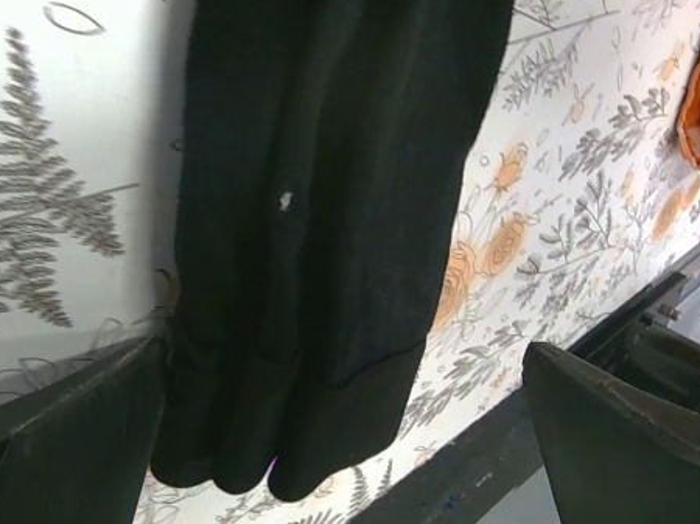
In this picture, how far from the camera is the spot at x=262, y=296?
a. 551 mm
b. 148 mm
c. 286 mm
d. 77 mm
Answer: b
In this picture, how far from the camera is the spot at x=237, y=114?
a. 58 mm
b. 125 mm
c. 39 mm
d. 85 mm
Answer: b
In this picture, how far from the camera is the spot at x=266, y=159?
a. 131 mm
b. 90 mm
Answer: a
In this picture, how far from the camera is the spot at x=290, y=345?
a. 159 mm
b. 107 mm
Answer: a
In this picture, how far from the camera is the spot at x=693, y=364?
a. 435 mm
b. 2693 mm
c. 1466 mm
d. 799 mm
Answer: a
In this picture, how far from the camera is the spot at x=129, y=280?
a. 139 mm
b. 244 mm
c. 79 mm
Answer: a
